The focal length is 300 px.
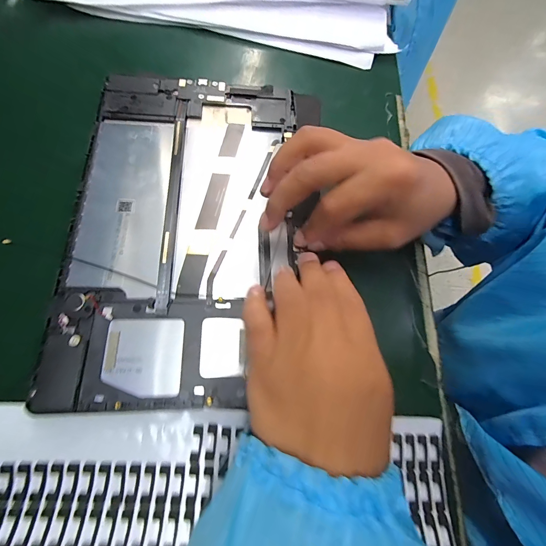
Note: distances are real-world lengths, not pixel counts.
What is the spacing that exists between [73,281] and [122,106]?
5.43 inches

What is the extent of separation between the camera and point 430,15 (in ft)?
2.049

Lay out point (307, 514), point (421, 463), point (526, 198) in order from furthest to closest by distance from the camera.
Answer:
point (526, 198), point (421, 463), point (307, 514)

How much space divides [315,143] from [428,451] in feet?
0.649

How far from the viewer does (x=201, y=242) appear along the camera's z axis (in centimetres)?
19.5

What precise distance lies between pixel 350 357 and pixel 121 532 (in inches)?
5.92

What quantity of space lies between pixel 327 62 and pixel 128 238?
265 millimetres

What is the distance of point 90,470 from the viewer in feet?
0.539

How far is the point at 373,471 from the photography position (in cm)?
12.6

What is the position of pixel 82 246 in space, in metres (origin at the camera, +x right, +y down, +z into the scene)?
(-0.117, -0.016, 0.186)

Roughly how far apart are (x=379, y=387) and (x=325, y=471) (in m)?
0.039

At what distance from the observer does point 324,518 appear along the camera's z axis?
11.2 centimetres

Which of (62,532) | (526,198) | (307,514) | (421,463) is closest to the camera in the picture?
(307,514)

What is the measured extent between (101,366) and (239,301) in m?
0.082

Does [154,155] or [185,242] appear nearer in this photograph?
[185,242]

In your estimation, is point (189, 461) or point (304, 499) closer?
point (304, 499)

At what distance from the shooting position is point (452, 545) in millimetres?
168

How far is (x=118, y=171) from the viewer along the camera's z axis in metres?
0.209

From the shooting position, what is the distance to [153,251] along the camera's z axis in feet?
0.625

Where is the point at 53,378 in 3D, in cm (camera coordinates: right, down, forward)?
(-11.4, 5.5, 15.7)

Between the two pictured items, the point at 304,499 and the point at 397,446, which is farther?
the point at 397,446

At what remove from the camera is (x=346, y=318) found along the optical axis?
5.74 inches

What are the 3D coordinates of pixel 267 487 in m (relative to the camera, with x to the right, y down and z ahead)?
(-0.002, 0.085, 0.120)
